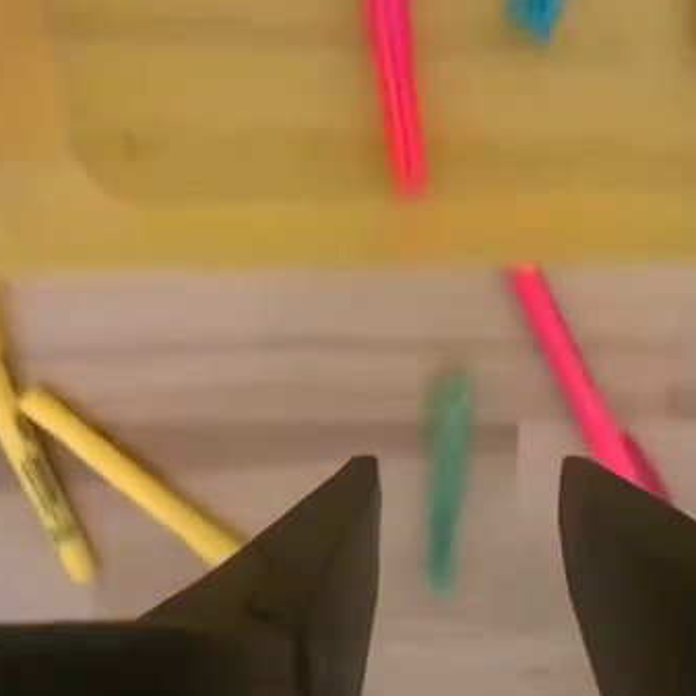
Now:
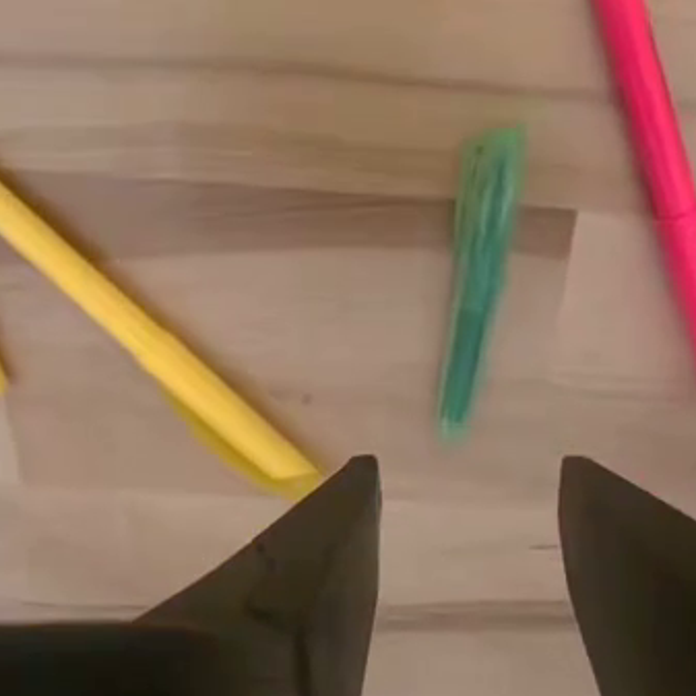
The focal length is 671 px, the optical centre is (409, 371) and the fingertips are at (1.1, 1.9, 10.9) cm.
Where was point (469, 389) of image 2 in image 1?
[447, 552]
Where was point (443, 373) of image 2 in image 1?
[426, 545]
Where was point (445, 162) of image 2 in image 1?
[418, 398]
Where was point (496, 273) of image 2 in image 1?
[462, 470]
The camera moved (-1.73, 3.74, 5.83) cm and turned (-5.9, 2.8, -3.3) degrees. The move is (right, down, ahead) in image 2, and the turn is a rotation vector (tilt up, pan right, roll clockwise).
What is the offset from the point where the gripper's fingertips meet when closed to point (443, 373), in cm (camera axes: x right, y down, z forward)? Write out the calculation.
Same point in image 1: (426, 545)
Lens distortion: small
Without the rotation = (426, 545) rotated by (5.9, -2.8, 3.3) degrees = (385, 473)
Parallax in y = 473 - 373 = 100 px
Pixels from centre = 473 - 371 = 102 px
Depth = (focal length · move down - pixels from centre · move ahead) / parallax = (671 · 3.74 - 102 · 5.83) / 100 = (2509.54 - 594.66) / 100 = 1914.88 / 100 = 19.1 cm
Right of the camera = (x - centre x) · depth / focal length = (443 - 409) · 19.1 / 671 = 1.0 cm
Down from the camera = (y - centre y) · depth / focal length = (373 - 371) · 19.1 / 671 = 0.1 cm
From the fingertips = (right, down, depth) - fingertips = (1.0, 0.1, 19.1) - (1.1, 1.9, 10.9) = (-0.1, -1.8, 8.2) cm
Would closing now pinch that exact spot? no
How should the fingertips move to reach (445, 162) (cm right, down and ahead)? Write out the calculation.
Same point in image 1: (418, 398)
Lens distortion: small
Without the rotation = (418, 398) rotated by (5.9, -2.8, 3.3) degrees = (386, 328)
Parallax in y = 328 - 162 = 166 px
Pixels from centre = 328 - 371 = -43 px
Depth = (focal length · move down - pixels from centre · move ahead) / parallax = (671 · 3.74 - (-43) · 5.83) / 166 = (2509.54 - (-250.69)) / 166 = 2760.23 / 166 = 16.6 cm
Right of the camera = (x - centre x) · depth / focal length = (445 - 409) · 16.6 / 671 = 0.9 cm
Down from the camera = (y - centre y) · depth / focal length = (162 - 371) · 16.6 / 671 = -5.2 cm
From the fingertips = (right, down, depth) - fingertips = (0.9, -5.2, 16.6) - (1.1, 1.9, 10.9) = (-0.2, -7.1, 5.7) cm
Would closing now pinch that exact spot? no
